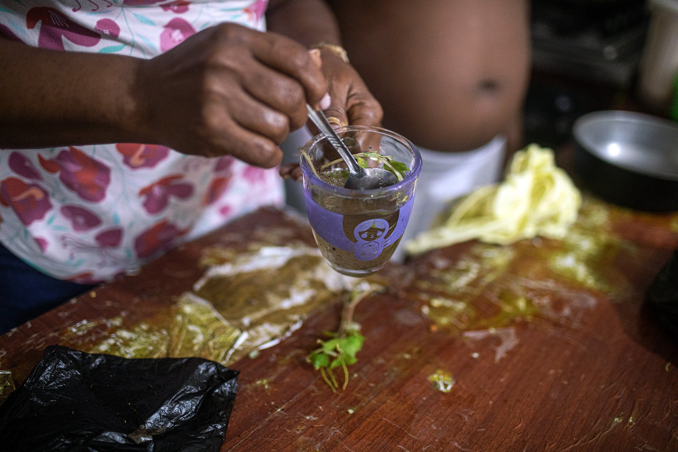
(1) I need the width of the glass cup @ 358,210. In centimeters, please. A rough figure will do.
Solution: 7
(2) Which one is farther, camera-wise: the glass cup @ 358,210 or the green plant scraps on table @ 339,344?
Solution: green plant scraps on table
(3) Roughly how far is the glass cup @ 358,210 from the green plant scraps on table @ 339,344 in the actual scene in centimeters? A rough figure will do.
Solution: 12
